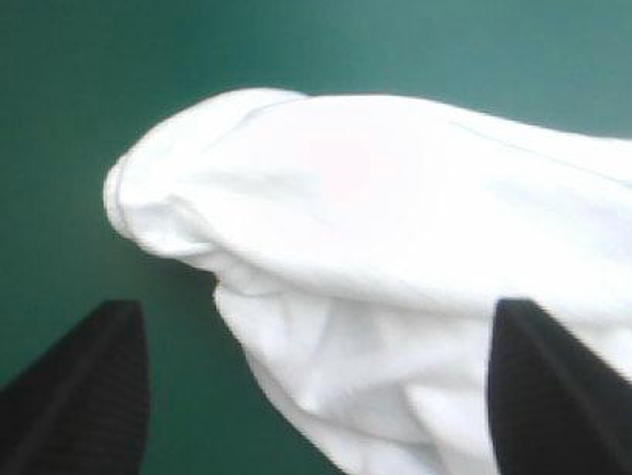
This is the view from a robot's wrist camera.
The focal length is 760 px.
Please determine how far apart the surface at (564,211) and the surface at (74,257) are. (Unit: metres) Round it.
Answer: 0.21 metres or so.
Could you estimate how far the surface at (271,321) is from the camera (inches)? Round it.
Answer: Its depth is about 11 inches.
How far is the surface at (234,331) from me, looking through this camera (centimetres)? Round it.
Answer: Approximately 29 centimetres.
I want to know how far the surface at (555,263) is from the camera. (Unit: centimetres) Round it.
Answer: It's roughly 26 centimetres from the lens.
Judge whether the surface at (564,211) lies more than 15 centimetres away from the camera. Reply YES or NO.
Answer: YES
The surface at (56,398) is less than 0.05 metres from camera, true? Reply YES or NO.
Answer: NO
